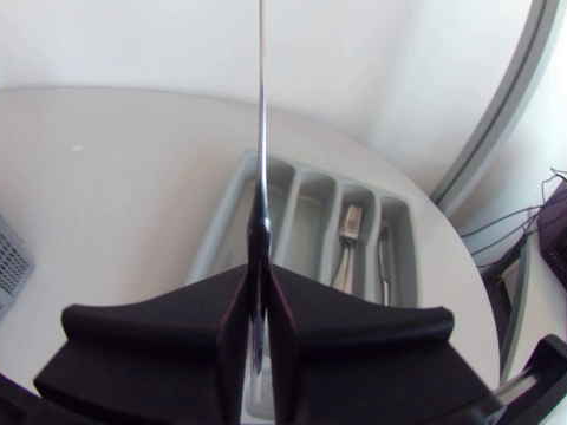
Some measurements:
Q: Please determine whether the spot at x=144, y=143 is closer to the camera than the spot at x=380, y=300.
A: No
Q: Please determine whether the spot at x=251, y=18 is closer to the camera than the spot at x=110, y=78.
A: Yes
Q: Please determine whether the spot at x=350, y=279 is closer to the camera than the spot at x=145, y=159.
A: Yes
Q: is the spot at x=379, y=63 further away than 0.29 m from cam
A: Yes
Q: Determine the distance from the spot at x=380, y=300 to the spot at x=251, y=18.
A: Around 0.595 m
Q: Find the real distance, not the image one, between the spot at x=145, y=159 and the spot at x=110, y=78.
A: Around 0.381 m
